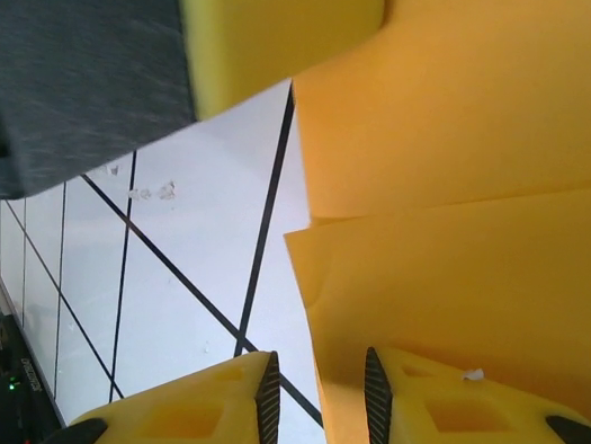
Relative to the camera, is the spot at pixel 59,400 farther off than the spot at pixel 2,33? Answer yes or no. Yes
Relative to the camera, is the spot at pixel 339,423 farther off than the spot at pixel 81,438? Answer yes or no. Yes
Relative to the camera, is the spot at pixel 125,115 farther off than the spot at pixel 107,352? Answer yes or no. No
Find the depth of the spot at pixel 442,284. A rough figure will do. 10 centimeters
Please determine how far apart the spot at pixel 107,352 and the spot at pixel 339,423 are. A rough figure will do. 18 centimeters
For the log: distance between the spot at pixel 125,115 and the spot at pixel 2,33? A rough figure will do. 2 centimeters
